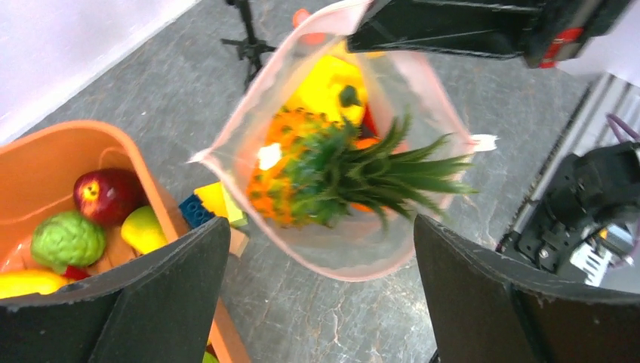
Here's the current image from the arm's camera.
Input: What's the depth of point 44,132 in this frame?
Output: about 338 millimetres
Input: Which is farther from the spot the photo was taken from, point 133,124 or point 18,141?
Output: point 133,124
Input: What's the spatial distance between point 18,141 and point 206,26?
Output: about 400 millimetres
